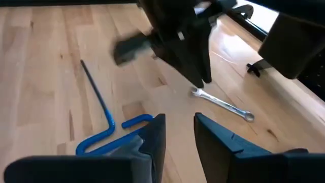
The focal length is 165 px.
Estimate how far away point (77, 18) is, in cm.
39.4
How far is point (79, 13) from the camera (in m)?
0.41
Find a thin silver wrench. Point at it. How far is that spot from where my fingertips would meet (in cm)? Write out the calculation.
Where the fingertips would meet: pixel (181, 119), depth ~ 10.9 cm
Thin silver wrench: pixel (223, 104), depth ~ 27.5 cm
Ahead = object depth - fingertip depth = 27.5 - 10.9 = 16.6 cm
Right of the fingertips ~ 8.7 cm
Down from the fingertips ~ 0.2 cm
Distance = sqrt(ahead**2 + right**2 + down**2) = sqrt(16.6**2 + 8.7**2 + 0.2**2) = 18.7 cm
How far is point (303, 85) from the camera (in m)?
0.34
